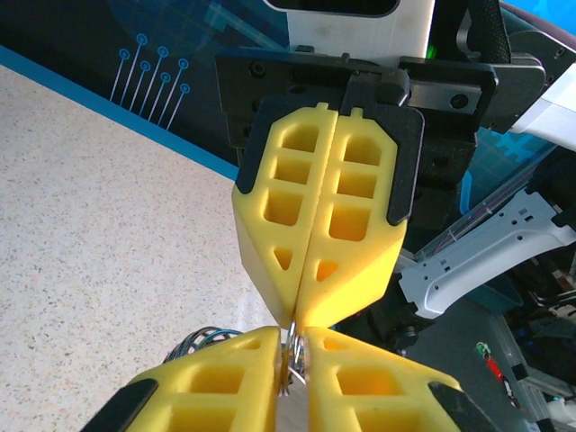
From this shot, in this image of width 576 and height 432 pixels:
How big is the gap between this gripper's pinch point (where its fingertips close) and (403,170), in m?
0.057

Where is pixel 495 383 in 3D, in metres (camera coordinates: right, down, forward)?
(0.425, 0.345, 0.710)

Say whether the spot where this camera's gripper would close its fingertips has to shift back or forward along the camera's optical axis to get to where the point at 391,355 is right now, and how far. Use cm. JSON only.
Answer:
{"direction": "back", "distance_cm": 2.0}

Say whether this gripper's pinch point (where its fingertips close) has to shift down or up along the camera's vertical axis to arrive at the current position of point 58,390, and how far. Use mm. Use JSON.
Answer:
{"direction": "down", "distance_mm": 128}

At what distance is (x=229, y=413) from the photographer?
5.8cm

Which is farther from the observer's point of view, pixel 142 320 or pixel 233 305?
pixel 233 305

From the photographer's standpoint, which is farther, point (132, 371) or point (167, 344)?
point (167, 344)

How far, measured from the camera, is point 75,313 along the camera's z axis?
372mm

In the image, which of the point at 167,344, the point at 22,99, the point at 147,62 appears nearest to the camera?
the point at 167,344

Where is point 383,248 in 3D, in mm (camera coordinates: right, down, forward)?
(25, 9, 91)

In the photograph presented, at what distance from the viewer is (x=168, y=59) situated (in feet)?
1.957

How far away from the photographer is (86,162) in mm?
512

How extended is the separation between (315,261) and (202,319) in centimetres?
39.6

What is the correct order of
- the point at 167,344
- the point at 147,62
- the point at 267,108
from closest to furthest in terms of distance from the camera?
1. the point at 267,108
2. the point at 167,344
3. the point at 147,62

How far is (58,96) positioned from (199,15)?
266 mm

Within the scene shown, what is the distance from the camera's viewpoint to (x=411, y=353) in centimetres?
62.9

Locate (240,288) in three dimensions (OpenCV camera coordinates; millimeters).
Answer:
(-69, 107, 515)

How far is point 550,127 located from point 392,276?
0.285m

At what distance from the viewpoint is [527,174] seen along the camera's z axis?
0.697 metres

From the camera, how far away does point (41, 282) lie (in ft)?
1.228

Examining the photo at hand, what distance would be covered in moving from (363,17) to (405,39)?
0.078 feet

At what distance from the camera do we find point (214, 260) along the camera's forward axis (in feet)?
1.716

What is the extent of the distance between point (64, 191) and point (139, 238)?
0.376 feet

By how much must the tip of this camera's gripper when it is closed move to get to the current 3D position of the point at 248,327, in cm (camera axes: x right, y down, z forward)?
(-5.5, 11.9, 38.6)

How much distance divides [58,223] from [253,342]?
1.454 feet

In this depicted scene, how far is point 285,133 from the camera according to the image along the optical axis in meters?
0.108
